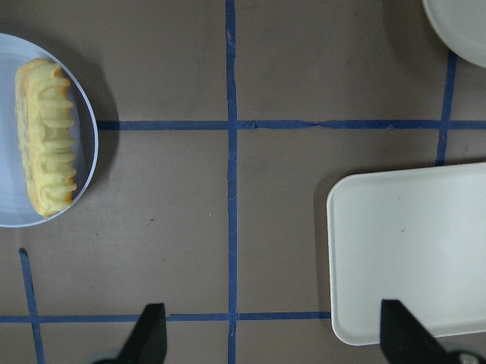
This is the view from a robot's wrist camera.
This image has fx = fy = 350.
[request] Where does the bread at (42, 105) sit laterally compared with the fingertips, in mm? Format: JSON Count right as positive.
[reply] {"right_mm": -194}
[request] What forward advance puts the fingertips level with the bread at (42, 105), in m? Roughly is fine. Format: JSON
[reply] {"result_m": 0.17}
